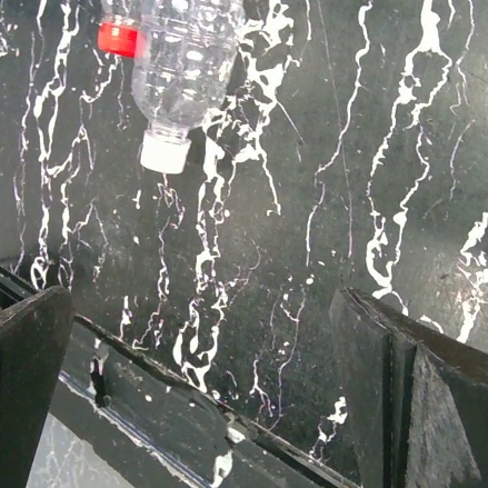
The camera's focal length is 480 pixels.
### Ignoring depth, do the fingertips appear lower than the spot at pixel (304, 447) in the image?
no

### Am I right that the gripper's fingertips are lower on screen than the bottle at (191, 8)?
yes

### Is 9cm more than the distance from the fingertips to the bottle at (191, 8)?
no

